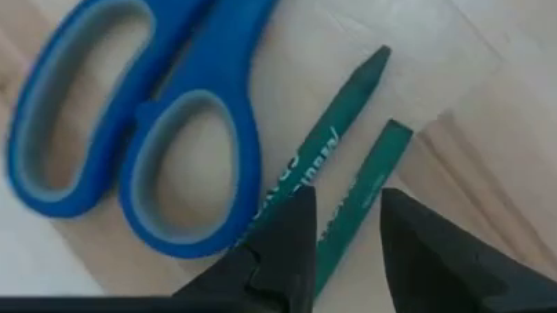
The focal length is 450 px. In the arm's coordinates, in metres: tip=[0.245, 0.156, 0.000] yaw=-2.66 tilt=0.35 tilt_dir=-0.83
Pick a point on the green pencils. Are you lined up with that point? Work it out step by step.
Green pencils: at (366, 184)
Going straight down, the gripper lands at: (350, 195)
Gap right in the image: about 0.004 m
Gap up in the image: about 0.003 m
Image right, in the arm's axes = (cos(yaw), sin(yaw)) = (cos(-2.66), sin(-2.66)) = (-0.886, -0.463)
Image up, in the arm's axes = (-sin(yaw), cos(yaw)) = (0.463, -0.886)
Move = gap right * image right + gap up * image up = 0.004 * (-0.886, -0.463) + 0.003 * (0.463, -0.886) = (-0.002, -0.005) m
New position = tip + move = (0.245, 0.156) + (-0.002, -0.005) = (0.243, 0.151) m
Length of the move = sqrt((-0.002)^2 + (-0.005)^2) = 0.005 m
Lined up (within 0.02 m)? 0.005 < 0.02, so yes
